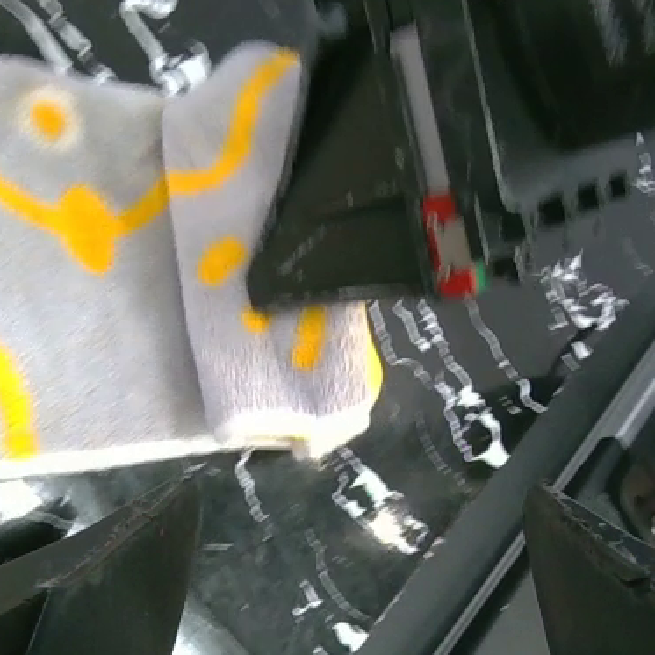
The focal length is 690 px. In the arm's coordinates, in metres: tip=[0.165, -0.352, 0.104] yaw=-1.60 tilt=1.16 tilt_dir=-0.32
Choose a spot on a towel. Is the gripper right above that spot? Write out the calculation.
Towel: at (34, 237)
Where the gripper would land: (203, 524)
Error right in the image ≈ -0.061 m
Error up in the image ≈ 0.081 m
Image right, in the arm's axes = (cos(yaw), sin(yaw)) = (cos(-1.60), sin(-1.60)) = (-0.029, -1.000)
Image up, in the arm's axes = (-sin(yaw), cos(yaw)) = (1.000, -0.029)
Move = error right · image right + error up · image up = -0.061 · (-0.029, -1.000) + 0.081 · (1.000, -0.029) = (0.083, 0.059) m
Target = tip + move = (0.165, -0.352) + (0.083, 0.059) = (0.248, -0.293) m
Distance to move = √(0.083² + 0.059²) = 0.102 m
Lined up (within 0.02 m)? 0.102 ≥ 0.02, so no
